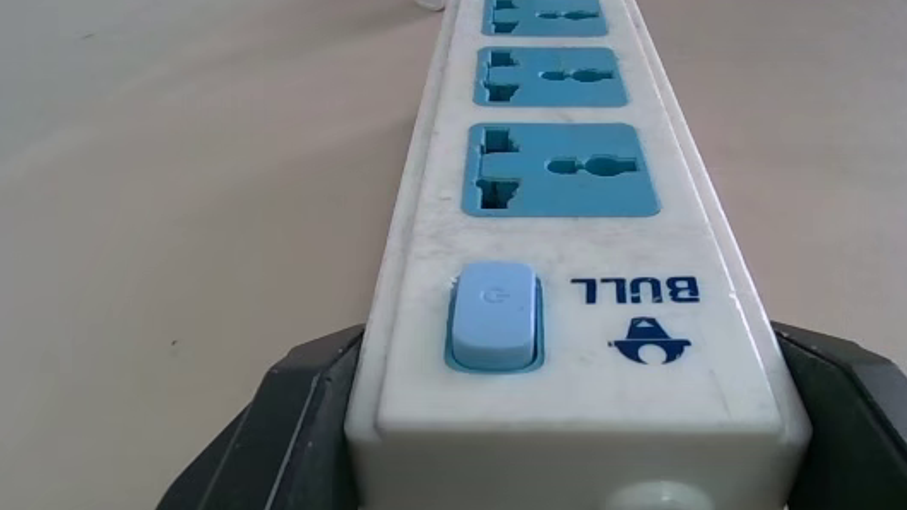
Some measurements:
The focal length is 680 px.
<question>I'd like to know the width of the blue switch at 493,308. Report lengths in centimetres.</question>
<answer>1.1 centimetres</answer>
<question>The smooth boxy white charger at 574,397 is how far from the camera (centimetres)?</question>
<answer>Roughly 7.9 centimetres from the viewpoint.</answer>
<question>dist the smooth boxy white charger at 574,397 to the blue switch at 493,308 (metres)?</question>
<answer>Just about 0.015 metres.</answer>
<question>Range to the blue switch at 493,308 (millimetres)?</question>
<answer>Approximately 85 millimetres.</answer>
